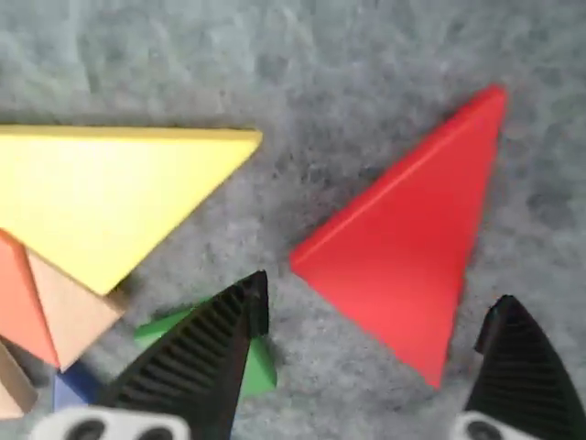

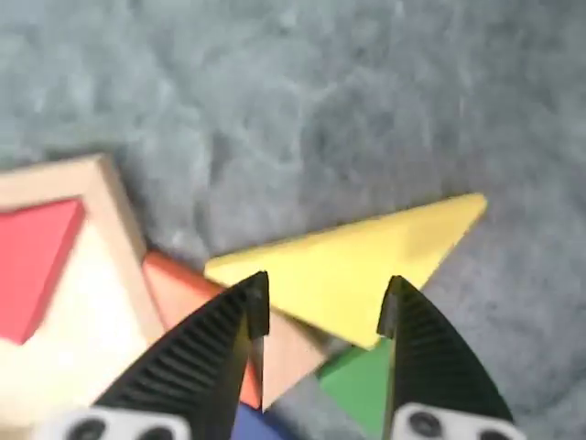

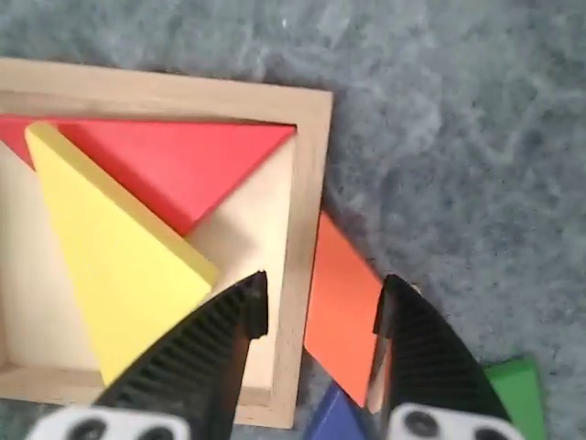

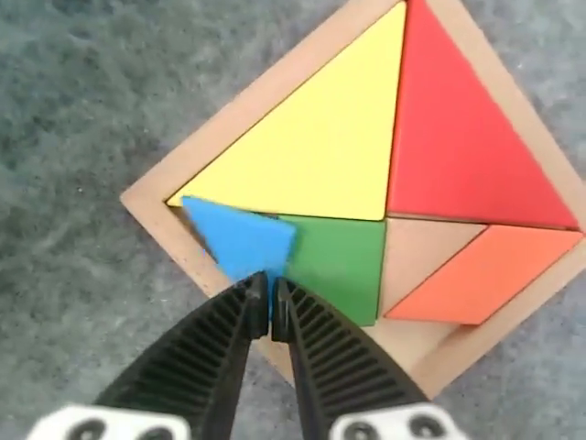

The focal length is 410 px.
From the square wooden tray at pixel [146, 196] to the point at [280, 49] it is 0.065m.
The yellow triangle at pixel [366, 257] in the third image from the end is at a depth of 0.143m.
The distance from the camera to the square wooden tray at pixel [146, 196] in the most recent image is 0.129m.
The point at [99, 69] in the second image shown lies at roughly 0.126m from the camera.
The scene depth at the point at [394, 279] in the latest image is 0.142m.
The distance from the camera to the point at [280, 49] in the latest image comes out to 0.138m.
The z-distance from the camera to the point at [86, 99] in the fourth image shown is 0.134m.
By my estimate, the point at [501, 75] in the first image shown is 0.099m from the camera.
